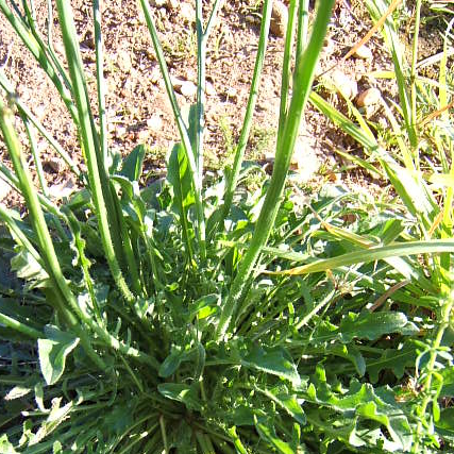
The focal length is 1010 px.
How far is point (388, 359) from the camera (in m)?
0.715
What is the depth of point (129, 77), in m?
0.950
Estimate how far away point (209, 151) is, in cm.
90.0
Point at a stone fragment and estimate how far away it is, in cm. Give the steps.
Location: (304, 160)
Endpoints: (303, 137), (305, 182)
Size in the image = sqrt((305 - 303)^2 + (182 - 137)^2) = 45 px
True size ≈ 4.0 cm
Distance = focal length * true size / size in the image = 1010 * 4.0 / 45 = 89.8 cm
